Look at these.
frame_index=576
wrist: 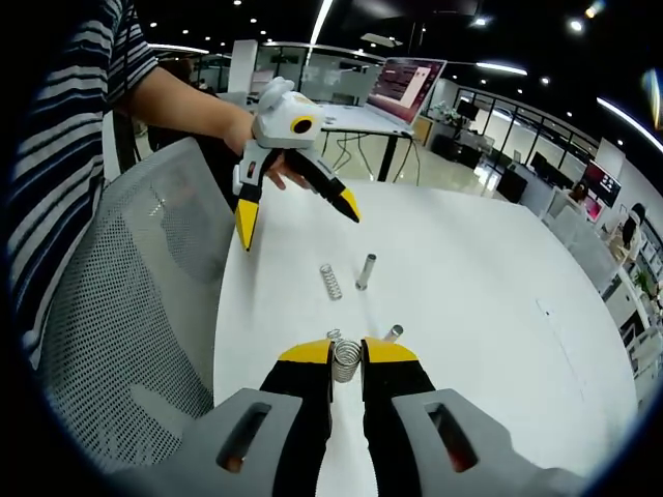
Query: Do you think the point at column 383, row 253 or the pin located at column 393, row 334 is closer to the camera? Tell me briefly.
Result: The nearer one is the pin located at column 393, row 334.
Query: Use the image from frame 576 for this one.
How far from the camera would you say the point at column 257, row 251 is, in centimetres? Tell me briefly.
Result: Close to 31.8cm.
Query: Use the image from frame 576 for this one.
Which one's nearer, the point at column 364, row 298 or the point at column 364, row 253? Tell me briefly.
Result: The point at column 364, row 298 is closer.
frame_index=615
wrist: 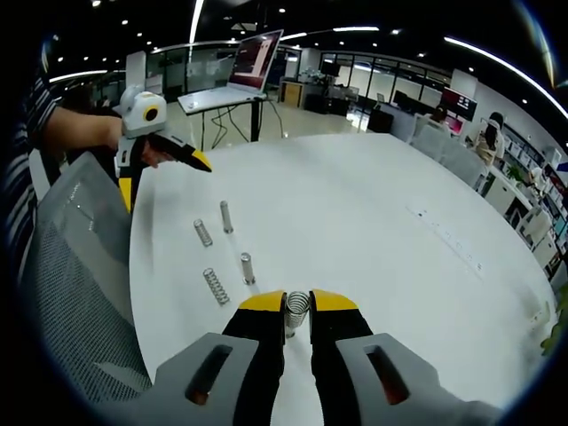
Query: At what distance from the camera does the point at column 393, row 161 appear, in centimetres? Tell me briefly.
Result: I'd estimate 62.0cm.
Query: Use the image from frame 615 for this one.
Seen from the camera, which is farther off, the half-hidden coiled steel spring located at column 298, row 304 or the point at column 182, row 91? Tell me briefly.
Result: The point at column 182, row 91 is the farther one.
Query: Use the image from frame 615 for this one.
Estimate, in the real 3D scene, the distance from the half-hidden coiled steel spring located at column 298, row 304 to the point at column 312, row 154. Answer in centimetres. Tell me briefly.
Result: Just about 50.7cm.
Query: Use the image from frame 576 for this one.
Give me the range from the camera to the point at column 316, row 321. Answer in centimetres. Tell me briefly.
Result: It's about 24.8cm away.
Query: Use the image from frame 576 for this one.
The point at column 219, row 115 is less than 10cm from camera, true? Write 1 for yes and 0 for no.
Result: 0
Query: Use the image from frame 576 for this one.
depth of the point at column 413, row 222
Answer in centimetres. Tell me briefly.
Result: The camera is 45.5cm from the point at column 413, row 222.
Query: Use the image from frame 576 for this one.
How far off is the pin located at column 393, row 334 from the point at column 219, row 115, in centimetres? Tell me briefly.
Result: Roughly 33.8cm.
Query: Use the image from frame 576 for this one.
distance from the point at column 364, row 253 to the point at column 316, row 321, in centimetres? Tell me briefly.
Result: Roughly 14.6cm in a straight line.
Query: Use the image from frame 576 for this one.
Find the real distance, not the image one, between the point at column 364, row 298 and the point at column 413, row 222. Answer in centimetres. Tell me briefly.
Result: Somewhere around 24.4cm.
